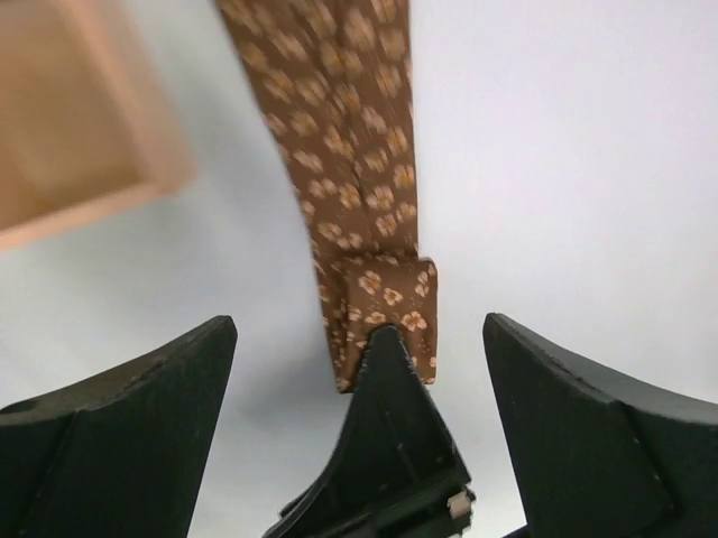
Depth comparison of the spot at x=359, y=207 and the spot at x=201, y=420: the farther is the spot at x=359, y=207.
In the real scene, the spot at x=494, y=470 and the spot at x=620, y=34 are separated by 29.0 centimeters, point to point.
Seen from the camera, the spot at x=565, y=167 lies at a depth of 24.7 centimeters.
The camera's distance to the spot at x=419, y=453 comes out to 20.0 centimeters.
